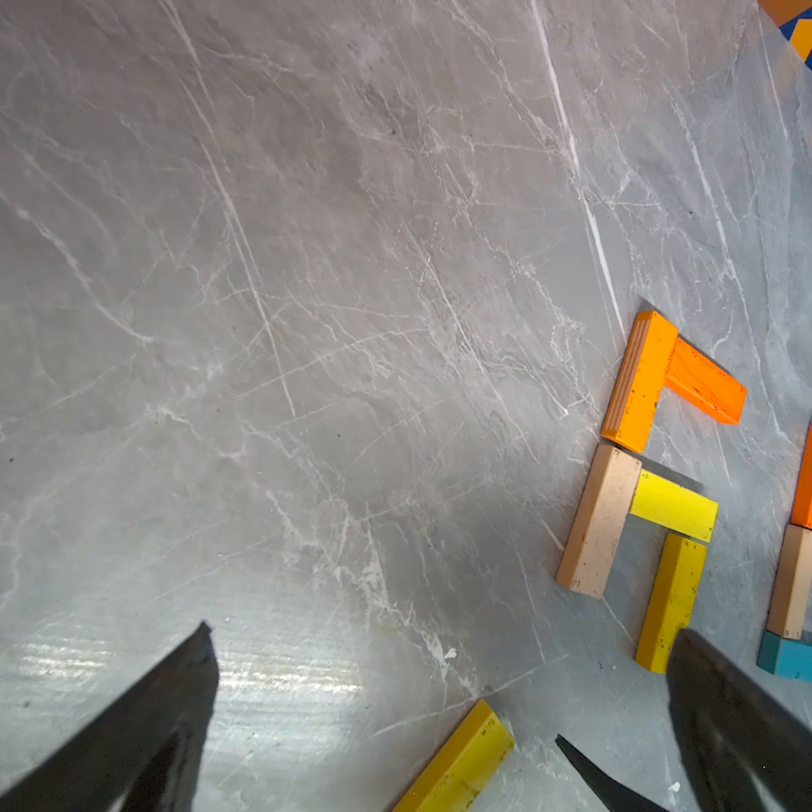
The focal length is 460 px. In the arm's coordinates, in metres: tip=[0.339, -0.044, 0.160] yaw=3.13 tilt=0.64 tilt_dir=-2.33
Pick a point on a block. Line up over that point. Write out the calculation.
Block: at (679, 576)
Going straight down, the gripper lands at: (313, 506)
Gap right in the image ~ 0.253 m
Gap up in the image ~ -0.072 m
Image right, in the arm's axes = (cos(yaw), sin(yaw)) = (cos(3.13), sin(3.13)) = (-1.000, 0.012)
Image up, in the arm's axes = (-sin(yaw), cos(yaw)) = (-0.012, -1.000)
Move = gap right * image right + gap up * image up = 0.253 * (-1.000, 0.012) + (-0.072) * (-0.012, -1.000) = (-0.252, 0.075) m
New position = tip + move = (0.339, -0.044) + (-0.252, 0.075) = (0.087, 0.031) m
Length of the move = sqrt((-0.252)**2 + 0.075**2) = 0.263 m
Already lined up (within 0.02 m)? 0.263 >= 0.02, so no
